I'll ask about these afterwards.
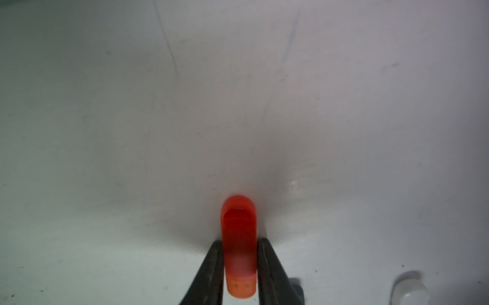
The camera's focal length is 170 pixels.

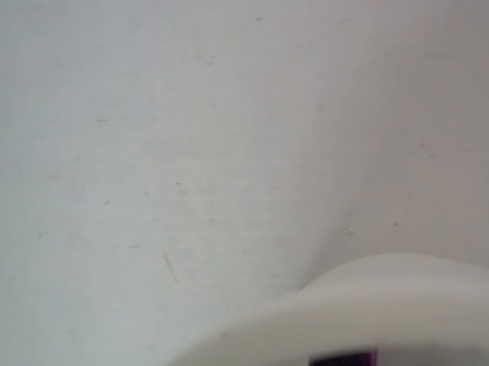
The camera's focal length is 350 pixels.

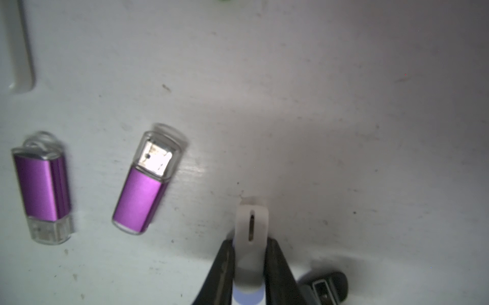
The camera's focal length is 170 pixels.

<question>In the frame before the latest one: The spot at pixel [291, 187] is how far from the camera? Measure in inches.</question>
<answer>about 3.9 inches</answer>
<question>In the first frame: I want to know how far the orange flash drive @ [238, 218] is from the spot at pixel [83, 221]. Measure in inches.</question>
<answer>about 3.0 inches</answer>
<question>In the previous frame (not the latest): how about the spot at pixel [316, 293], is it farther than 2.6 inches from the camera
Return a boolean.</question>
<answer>true</answer>
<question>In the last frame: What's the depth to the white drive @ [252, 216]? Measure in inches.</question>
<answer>about 3.5 inches</answer>
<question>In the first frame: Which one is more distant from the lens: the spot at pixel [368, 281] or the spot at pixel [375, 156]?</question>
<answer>the spot at pixel [368, 281]</answer>
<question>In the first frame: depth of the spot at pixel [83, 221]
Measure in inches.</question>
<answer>about 3.3 inches</answer>
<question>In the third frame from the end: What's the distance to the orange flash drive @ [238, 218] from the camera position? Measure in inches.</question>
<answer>about 2.9 inches</answer>
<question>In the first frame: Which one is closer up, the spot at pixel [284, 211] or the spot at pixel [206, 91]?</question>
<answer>the spot at pixel [206, 91]</answer>
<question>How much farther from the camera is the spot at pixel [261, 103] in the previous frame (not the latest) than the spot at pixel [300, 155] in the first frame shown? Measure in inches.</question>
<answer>1.1 inches</answer>
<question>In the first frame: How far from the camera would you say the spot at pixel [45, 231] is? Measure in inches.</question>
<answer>about 3.4 inches</answer>
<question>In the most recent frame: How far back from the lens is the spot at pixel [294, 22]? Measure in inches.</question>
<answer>about 2.5 inches</answer>
